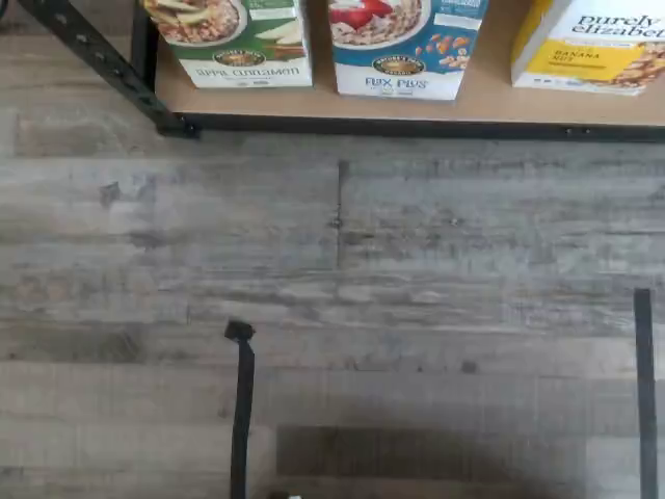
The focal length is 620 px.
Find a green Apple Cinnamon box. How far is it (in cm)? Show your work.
Position in the image: (232, 44)
Edges: (169, 44), (308, 44)
Size in pixels = 308 − 169 = 139 px
Actual size ≈ 12.5 cm
Depth = focal length × actual size ÷ size in pixels = 620 × 12.5 ÷ 139 = 55.8 cm
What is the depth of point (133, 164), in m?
0.766
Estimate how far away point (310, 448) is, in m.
0.729
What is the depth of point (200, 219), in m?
0.756
